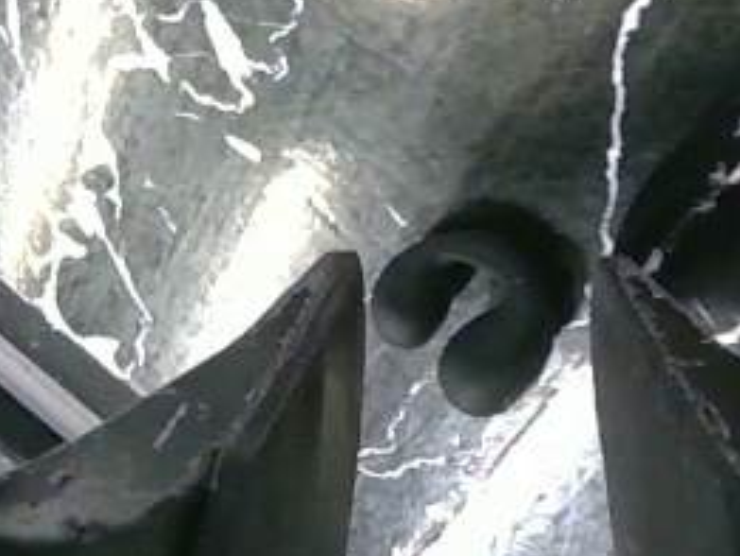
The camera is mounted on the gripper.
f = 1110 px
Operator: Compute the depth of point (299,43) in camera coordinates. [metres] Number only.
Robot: 0.158
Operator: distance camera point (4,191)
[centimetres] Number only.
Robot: 20.8
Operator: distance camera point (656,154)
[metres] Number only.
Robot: 0.138
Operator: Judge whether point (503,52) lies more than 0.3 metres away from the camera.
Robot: No.
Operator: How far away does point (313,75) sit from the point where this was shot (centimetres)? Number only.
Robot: 15.9
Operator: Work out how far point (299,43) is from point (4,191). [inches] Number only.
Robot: 3.0
